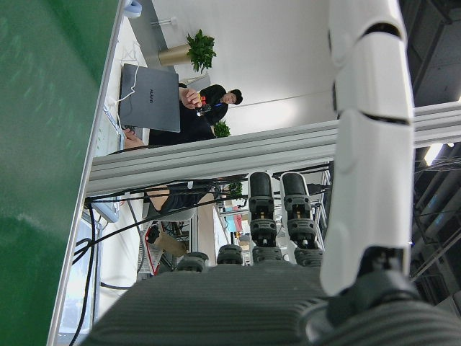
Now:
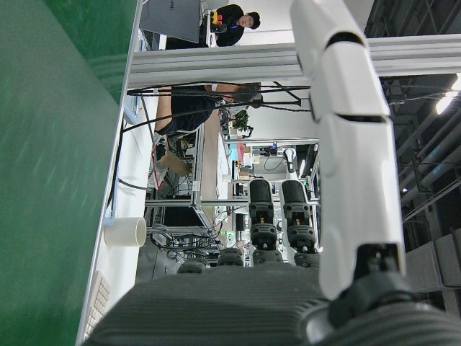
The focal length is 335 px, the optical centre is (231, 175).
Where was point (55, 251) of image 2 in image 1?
out of view
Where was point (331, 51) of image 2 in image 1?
moved
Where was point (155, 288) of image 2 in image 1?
on the gripper
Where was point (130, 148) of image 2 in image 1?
[116, 246]
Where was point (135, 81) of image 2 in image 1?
[105, 188]
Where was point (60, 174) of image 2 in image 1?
out of view
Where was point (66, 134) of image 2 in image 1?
out of view
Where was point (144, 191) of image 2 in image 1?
hidden
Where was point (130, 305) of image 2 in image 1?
on the gripper
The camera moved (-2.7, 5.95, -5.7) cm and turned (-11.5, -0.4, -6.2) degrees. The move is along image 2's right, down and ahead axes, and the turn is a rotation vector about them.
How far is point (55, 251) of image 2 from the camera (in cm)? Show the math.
Match in image 1: out of view, so can't triangulate
Estimated depth ~ 25.8 cm
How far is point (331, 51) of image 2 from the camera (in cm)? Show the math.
Match in image 1: it moved, so can't triangulate
Estimated depth ~ 9.2 cm
